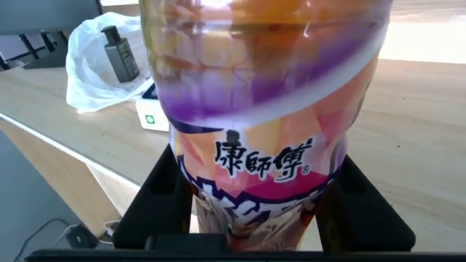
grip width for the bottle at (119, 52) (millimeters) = 58
